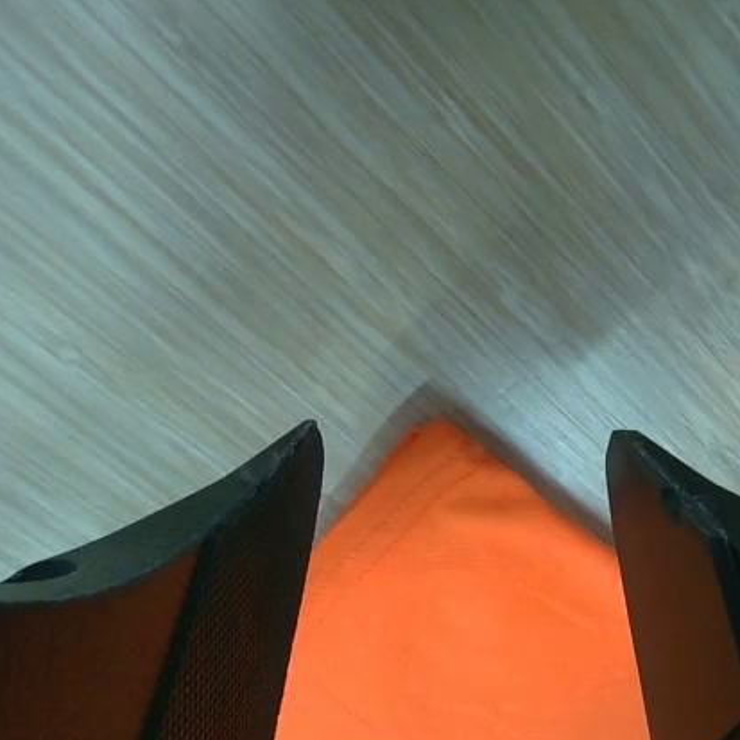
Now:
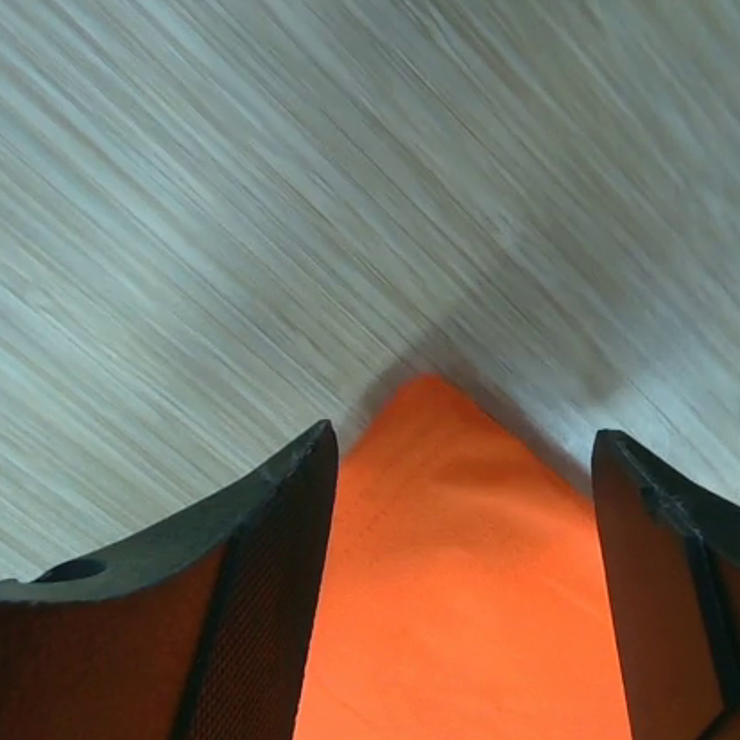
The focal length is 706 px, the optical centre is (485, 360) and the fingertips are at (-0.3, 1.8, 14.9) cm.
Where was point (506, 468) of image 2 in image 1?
[512, 502]
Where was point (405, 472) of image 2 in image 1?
[417, 506]
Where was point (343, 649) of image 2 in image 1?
[351, 663]
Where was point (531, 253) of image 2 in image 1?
[530, 309]
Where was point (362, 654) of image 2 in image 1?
[372, 669]
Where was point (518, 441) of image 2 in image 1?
[521, 478]
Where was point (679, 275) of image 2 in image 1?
[661, 327]
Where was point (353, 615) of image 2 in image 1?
[363, 633]
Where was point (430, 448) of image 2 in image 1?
[440, 485]
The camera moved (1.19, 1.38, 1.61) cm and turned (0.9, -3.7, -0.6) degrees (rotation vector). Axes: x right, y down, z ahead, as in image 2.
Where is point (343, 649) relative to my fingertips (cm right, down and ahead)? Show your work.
Same point in image 1: (351, 663)
Lens distortion: small
Without the rotation = (351, 663) rotated by (-0.9, 3.7, 0.6) degrees = (394, 672)
Shift in x = 394 − 343 = 51 px
Pixels from centre = 394 − 485 = -91 px
Depth = (focal length × move right − pixels from centre × move ahead) / shift = (706 × 1.19 − (-91) × 1.61) / 51 = (840.14 − (-146.51)) / 51 = 986.65 / 51 = 19.3 cm
Right of the camera = (x − centre x) × depth / focal length = (343 − 485) × 19.3 / 706 = -3.9 cm
Down from the camera = (y − centre y) × depth / focal length = (649 − 360) × 19.3 / 706 = 7.9 cm
From the fingertips = (right, down, depth) − fingertips = (-3.9, 7.9, 19.3) − (-0.3, 1.8, 14.9) = (-3.6, 6.1, 4.4) cm
Between the fingers? no
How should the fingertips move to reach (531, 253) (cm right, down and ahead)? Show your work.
Same point in image 1: (530, 309)
Lens distortion: small
Without the rotation = (530, 309) rotated by (-0.9, 3.7, 0.6) degrees = (576, 321)
Shift in y = 321 − 253 = 68 px
Pixels from centre = 321 − 360 = -39 px
Depth = (focal length × move down − pixels from centre × move ahead) / shift = (706 × 1.38 − (-39) × 1.61) / 68 = (974.28 − (-62.79)) / 68 = 1037.07 / 68 = 15.3 cm
Right of the camera = (x − centre x) × depth / focal length = (531 − 485) × 15.3 / 706 = 1.0 cm
Down from the camera = (y − centre y) × depth / focal length = (253 − 360) × 15.3 / 706 = -2.3 cm
From the fingertips = (right, down, depth) − fingertips = (1.0, -2.3, 15.3) − (-0.3, 1.8, 14.9) = (1.3, -4.1, 0.4) cm
Between the fingers? no
